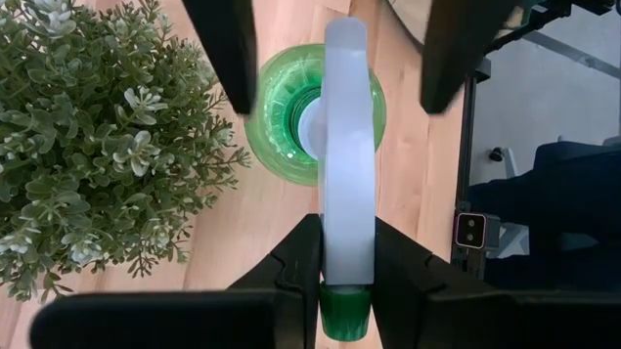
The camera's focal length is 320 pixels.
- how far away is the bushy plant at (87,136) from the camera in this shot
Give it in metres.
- About 0.14 m
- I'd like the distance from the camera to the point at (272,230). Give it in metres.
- About 0.36 m
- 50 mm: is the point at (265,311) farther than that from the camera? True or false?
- False
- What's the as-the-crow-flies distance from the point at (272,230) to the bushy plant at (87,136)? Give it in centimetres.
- About 24 cm
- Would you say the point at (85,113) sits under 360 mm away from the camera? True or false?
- True
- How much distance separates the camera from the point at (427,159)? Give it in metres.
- About 0.44 m
